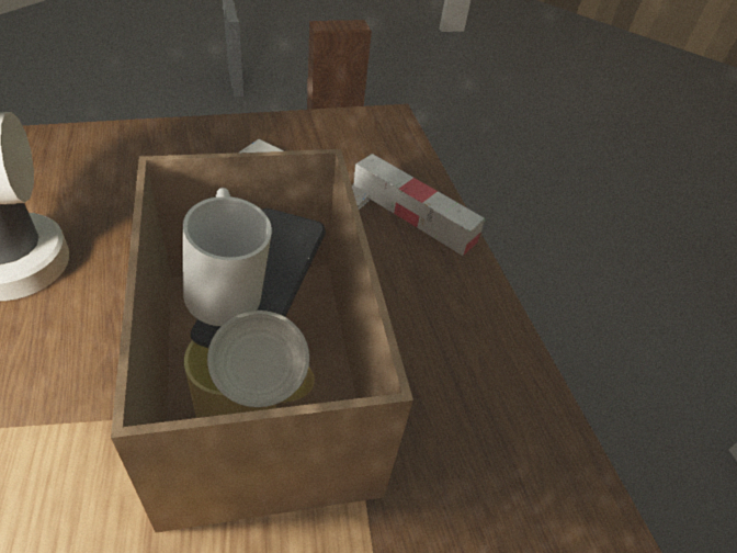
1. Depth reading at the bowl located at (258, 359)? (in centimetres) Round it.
49cm.
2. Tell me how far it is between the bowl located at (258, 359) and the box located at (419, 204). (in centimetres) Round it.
36cm.
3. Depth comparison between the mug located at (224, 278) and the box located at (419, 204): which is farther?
The box.
